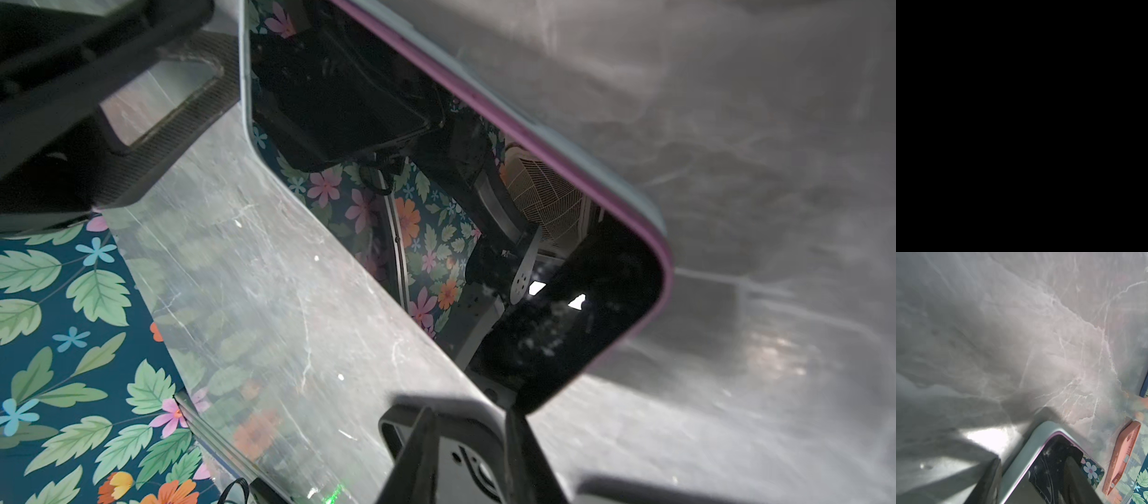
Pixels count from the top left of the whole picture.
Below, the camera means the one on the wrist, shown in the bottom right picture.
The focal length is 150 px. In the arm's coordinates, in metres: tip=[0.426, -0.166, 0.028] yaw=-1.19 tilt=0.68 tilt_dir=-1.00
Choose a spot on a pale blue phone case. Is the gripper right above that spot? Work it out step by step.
Pale blue phone case: pixel (1029, 447)
Spot straight below the gripper: (1028, 462)
Gap right in the picture ≈ 0.004 m
Gap up in the picture ≈ 0.006 m
Picture right, in the arm's axes = (cos(yaw), sin(yaw)) = (cos(-1.19), sin(-1.19)) = (0.372, -0.928)
Picture up, in the arm's axes = (-sin(yaw), cos(yaw)) = (0.928, 0.372)
Move = gap right × picture right + gap up × picture up = 0.004 × (0.372, -0.928) + 0.006 × (0.928, 0.372) = (0.007, -0.001) m
Goal = tip + move = (0.426, -0.166) + (0.007, -0.001) = (0.433, -0.167) m
Distance to move = √(0.007² + (-0.001)²) = 0.007 m
Lined up (within 0.02 m)? 0.007 < 0.02, so yes
